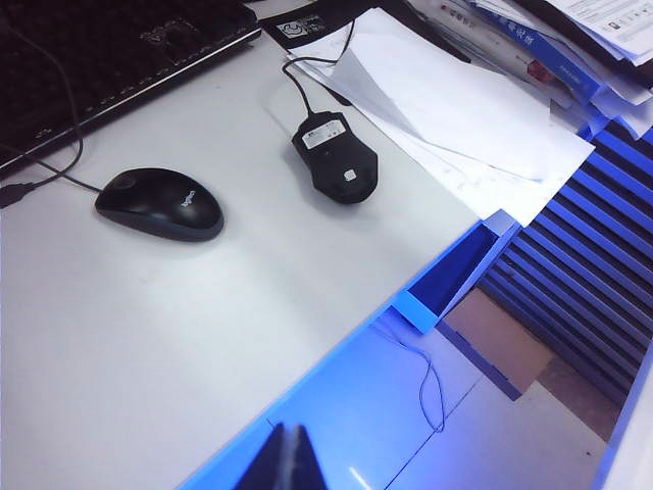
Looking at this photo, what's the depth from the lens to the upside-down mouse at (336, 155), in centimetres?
46.8 centimetres

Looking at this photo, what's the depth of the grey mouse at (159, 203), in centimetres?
39.9 centimetres

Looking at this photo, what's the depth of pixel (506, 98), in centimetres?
65.7 centimetres

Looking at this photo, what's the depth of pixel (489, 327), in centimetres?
131.5 centimetres

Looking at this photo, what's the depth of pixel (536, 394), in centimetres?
124.3 centimetres

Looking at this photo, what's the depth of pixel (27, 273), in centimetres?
37.4 centimetres

